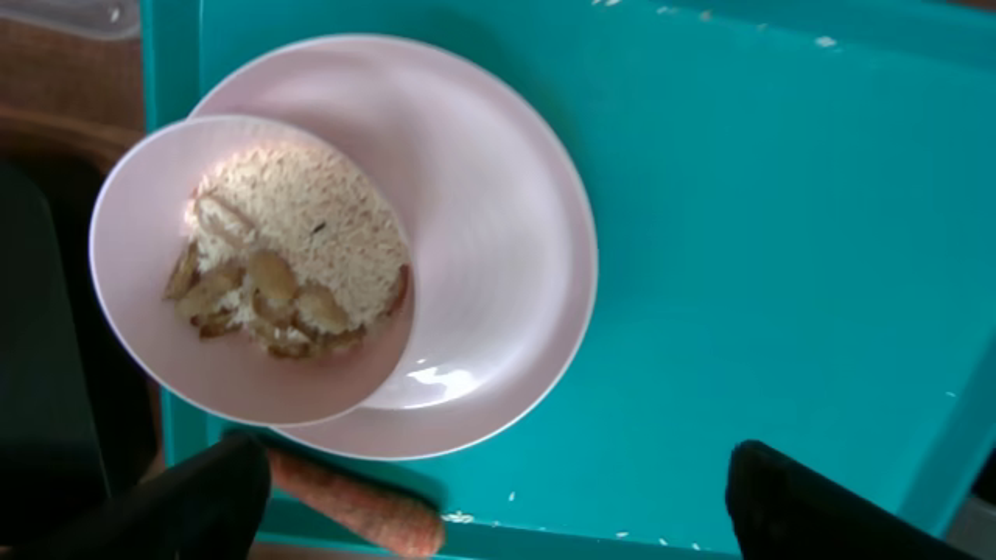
If the robot picked up the pinkish-white plate at pixel 458,150, which horizontal direction would it need to carry it to reach the teal serving tray at pixel 772,123?
[A] left [B] right
B
up or down in the image to move the gripper away from the pinkish-white plate at pixel 458,150?
[A] down [B] up
A
